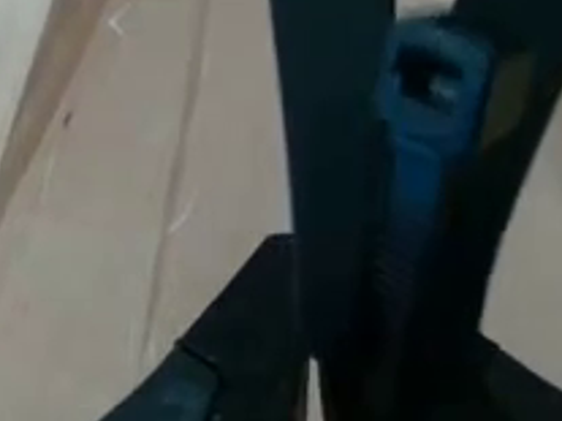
Query: Work out how far the surface at (261, 120) is from the camera's viewpoint. Measure in centimetres.
Result: ~21.9 centimetres.
Query: Is it more than 15 centimetres from the camera to the surface at (14, 234)? Yes or no?
Result: Yes.
Query: What's the camera depth reading for the surface at (302, 126)? Measure in centimetres.
Result: ~8.0 centimetres.
Query: What depth does the camera see the surface at (213, 96) at? Measure in centimetres.
Result: ~22.6 centimetres.
